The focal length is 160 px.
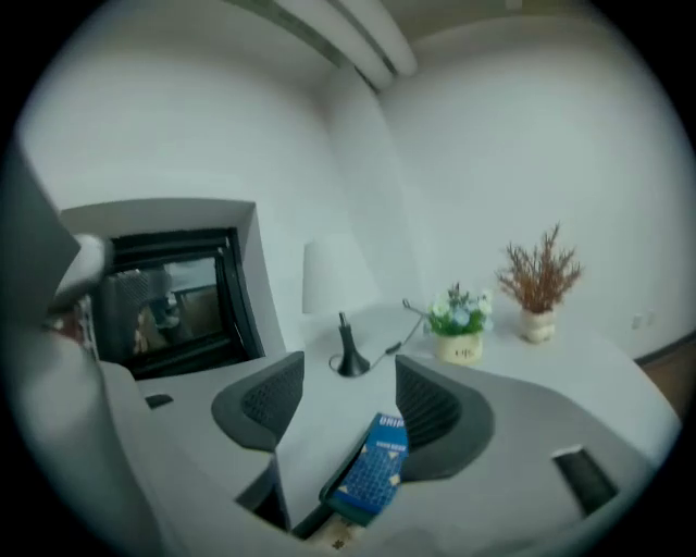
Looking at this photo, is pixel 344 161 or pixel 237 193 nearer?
pixel 237 193

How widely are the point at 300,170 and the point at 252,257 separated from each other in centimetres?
51.2

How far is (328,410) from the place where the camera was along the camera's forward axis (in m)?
0.292

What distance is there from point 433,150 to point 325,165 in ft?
2.221

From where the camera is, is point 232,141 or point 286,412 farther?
point 232,141

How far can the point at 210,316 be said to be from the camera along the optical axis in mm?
1087

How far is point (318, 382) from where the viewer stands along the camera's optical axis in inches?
15.67

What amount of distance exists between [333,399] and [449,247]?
3.064ft

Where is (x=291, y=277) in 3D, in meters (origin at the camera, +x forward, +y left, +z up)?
(0.637, 0.234, -0.011)

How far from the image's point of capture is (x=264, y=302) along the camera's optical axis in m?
0.617

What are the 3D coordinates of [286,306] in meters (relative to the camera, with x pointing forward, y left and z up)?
(0.601, 0.245, -0.120)

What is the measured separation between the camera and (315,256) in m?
0.365

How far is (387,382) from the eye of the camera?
0.351 meters

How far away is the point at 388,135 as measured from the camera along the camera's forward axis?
2.597 ft

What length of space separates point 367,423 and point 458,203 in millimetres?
1054

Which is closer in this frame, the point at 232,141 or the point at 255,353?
the point at 232,141

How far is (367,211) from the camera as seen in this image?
3.060 feet
